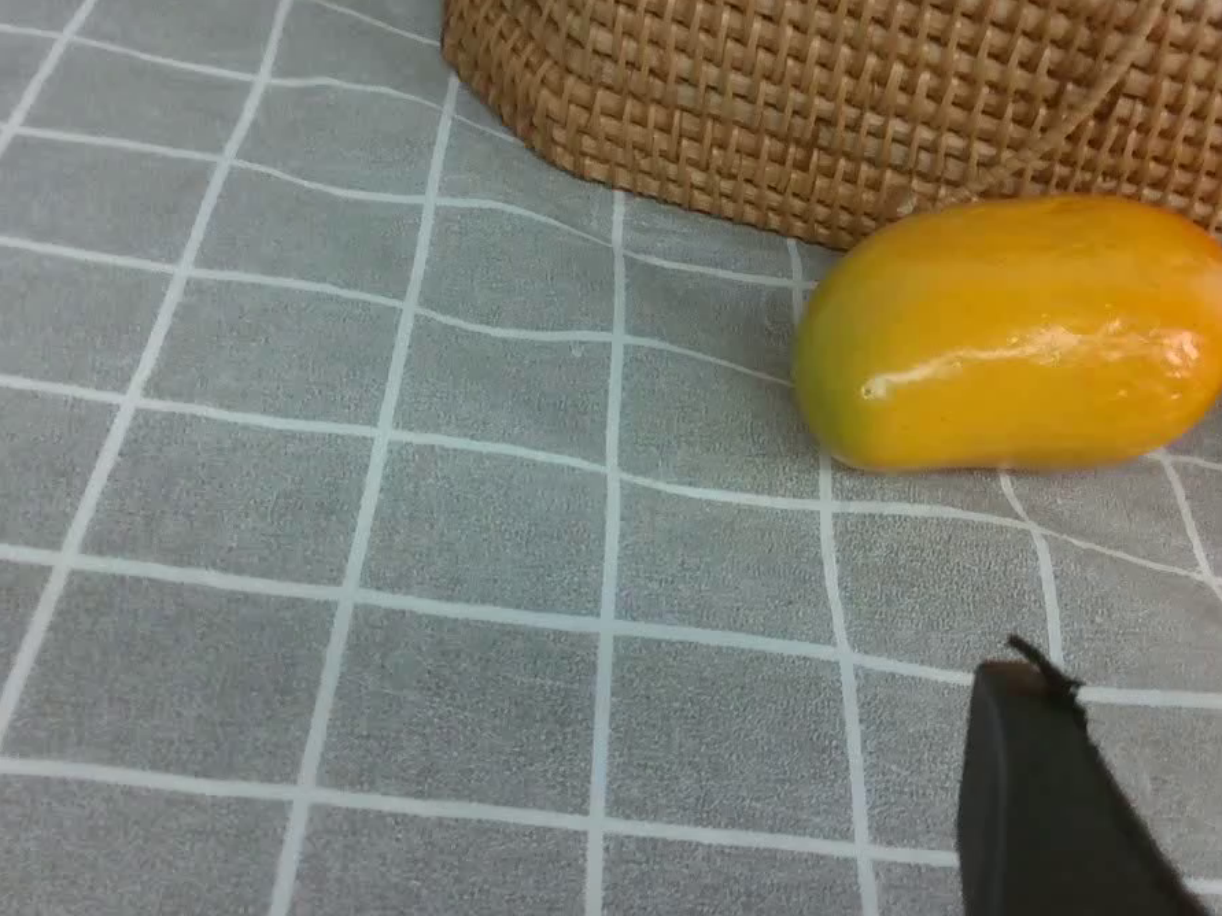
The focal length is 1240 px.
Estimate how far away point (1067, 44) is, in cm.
28.4
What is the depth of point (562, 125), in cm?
31.2
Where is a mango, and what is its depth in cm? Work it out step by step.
Location: (1019, 332)
Endpoints: (1017, 199), (1022, 466)
Apparent size = √((1022 − 1017)² + (466 − 199)²) = 267 px
Physical size ≈ 6.0 cm
Distance = focal length × physical size / apparent size = 1240 × 6.0 / 267 = 27.9 cm
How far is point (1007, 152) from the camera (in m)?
0.305
